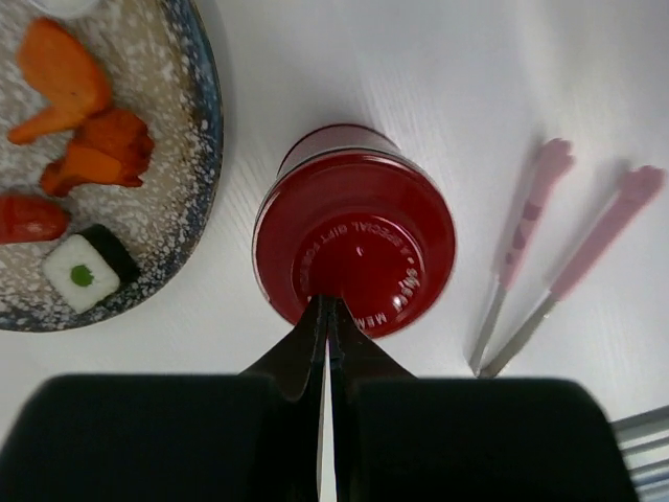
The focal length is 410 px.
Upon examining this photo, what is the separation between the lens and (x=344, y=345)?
3.90 inches

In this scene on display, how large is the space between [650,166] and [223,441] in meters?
0.302

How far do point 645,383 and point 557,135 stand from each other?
0.228 meters

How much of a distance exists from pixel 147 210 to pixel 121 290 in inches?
2.14

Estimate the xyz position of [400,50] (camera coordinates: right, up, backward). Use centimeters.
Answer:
(3.6, 11.4, -22.6)

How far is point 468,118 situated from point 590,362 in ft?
0.718

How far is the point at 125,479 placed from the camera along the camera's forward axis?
0.095 feet

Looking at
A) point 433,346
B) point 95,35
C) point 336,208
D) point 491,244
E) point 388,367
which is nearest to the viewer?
point 388,367

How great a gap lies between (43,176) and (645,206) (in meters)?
0.352

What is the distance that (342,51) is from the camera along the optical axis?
0.225m

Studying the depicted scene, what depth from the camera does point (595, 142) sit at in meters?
0.249

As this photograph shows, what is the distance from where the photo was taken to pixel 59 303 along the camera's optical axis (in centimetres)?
26.8

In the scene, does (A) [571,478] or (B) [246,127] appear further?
(B) [246,127]

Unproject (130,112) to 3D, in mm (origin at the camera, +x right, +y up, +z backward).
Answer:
(-107, 74, -210)

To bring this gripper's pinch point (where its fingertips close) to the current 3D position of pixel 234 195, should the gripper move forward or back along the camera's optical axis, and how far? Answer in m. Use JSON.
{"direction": "forward", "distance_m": 0.107}

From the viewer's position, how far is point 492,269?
28.2 cm

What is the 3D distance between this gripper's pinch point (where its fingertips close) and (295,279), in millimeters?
17

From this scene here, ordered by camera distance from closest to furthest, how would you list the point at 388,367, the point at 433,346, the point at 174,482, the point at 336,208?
the point at 174,482
the point at 388,367
the point at 336,208
the point at 433,346

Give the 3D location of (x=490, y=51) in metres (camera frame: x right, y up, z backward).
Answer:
(0.087, 0.114, -0.227)

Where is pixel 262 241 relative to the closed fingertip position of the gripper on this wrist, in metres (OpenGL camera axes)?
(-0.025, 0.024, -0.002)

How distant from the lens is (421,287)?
15.3 cm

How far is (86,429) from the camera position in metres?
0.031

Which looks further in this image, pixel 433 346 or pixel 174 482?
pixel 433 346

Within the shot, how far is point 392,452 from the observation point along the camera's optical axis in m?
0.033

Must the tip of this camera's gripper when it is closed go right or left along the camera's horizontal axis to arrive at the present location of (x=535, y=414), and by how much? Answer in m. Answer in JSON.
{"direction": "right", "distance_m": 0.018}

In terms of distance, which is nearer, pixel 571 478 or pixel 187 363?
pixel 571 478

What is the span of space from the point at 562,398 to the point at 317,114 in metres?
0.228
